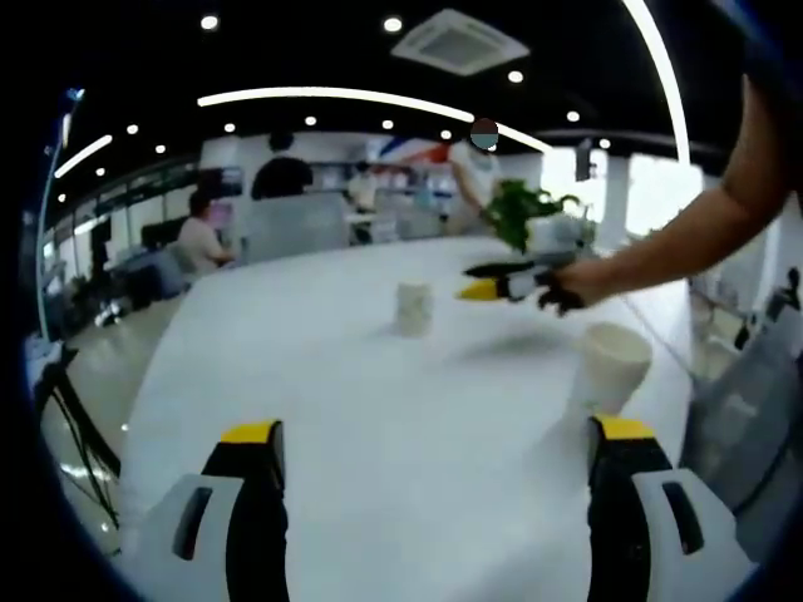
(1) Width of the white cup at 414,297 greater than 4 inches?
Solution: no
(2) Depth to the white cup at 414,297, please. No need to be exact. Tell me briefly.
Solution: From the lens, the white cup at 414,297 is about 16 inches away.
